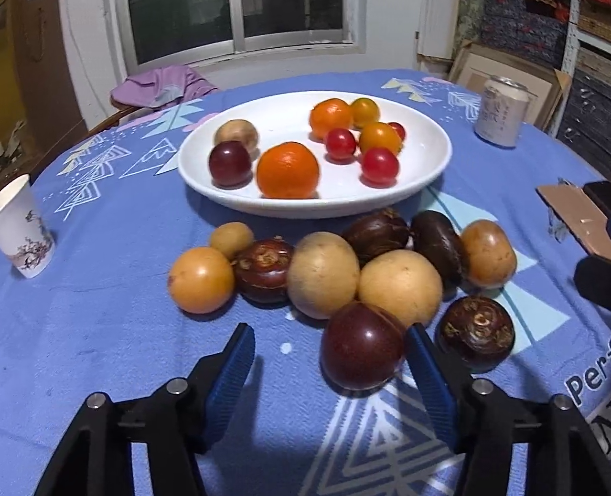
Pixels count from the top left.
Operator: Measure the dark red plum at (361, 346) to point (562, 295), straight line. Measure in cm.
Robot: 16.1 cm
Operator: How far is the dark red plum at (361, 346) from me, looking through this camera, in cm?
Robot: 11.1 cm
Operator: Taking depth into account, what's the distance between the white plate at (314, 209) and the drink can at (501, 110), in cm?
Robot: 29.4 cm
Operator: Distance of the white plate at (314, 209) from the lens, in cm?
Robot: 17.5 cm
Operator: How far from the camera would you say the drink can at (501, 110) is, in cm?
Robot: 27.5 cm
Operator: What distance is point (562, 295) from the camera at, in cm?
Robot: 14.6 cm
